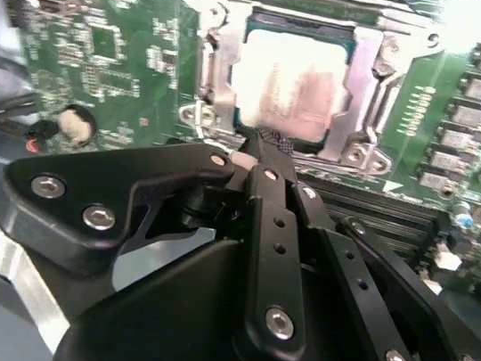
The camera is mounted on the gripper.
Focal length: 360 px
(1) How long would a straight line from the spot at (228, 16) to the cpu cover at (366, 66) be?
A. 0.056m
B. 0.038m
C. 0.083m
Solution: A
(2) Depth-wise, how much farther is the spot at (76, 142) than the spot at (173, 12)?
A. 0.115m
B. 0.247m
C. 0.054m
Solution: C
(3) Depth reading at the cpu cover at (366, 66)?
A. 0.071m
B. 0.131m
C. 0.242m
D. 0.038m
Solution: B
